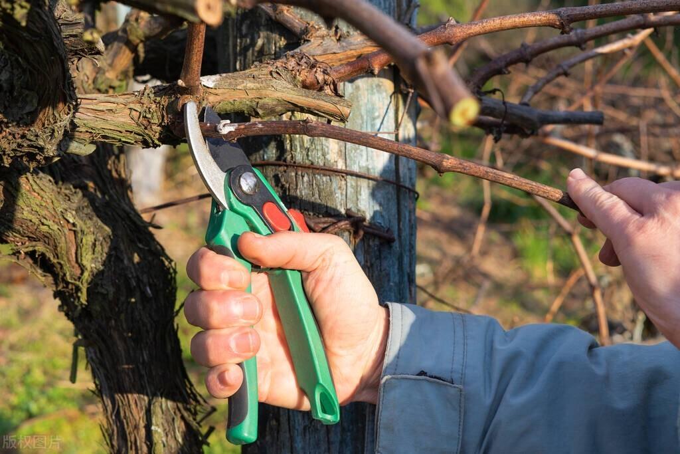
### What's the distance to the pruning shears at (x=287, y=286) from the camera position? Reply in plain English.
56.6 centimeters, roughly.

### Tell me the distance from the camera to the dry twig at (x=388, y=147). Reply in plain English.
53.5 centimeters from the camera.

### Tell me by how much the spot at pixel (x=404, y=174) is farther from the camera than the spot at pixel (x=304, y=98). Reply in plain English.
12.1 centimeters farther.

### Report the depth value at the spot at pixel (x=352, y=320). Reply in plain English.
About 58.1 centimeters from the camera.

